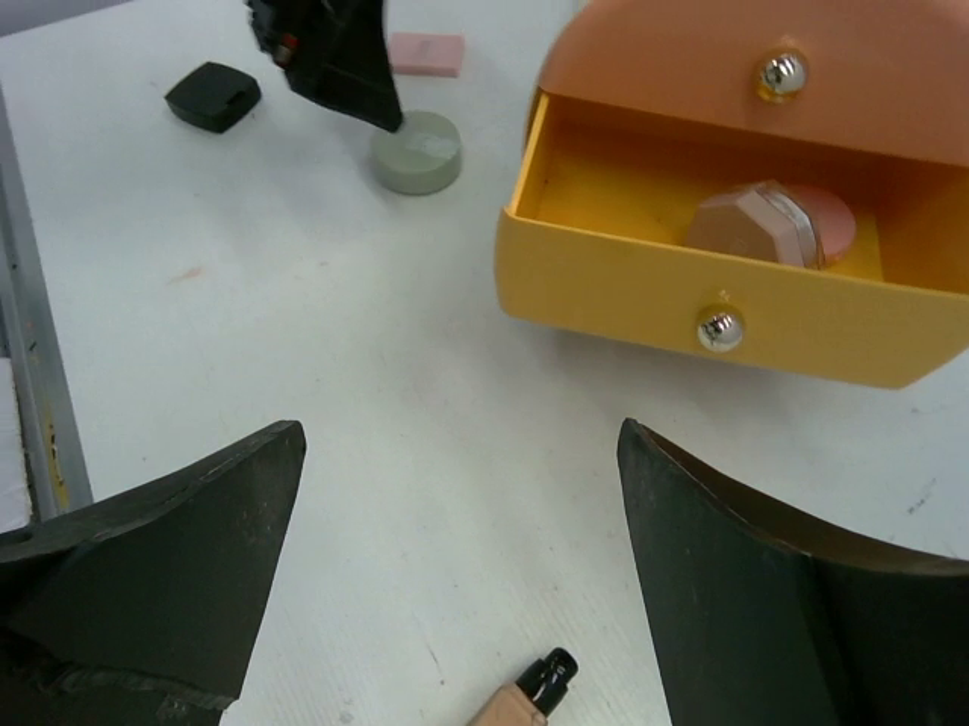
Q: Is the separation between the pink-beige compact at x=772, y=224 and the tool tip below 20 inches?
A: yes
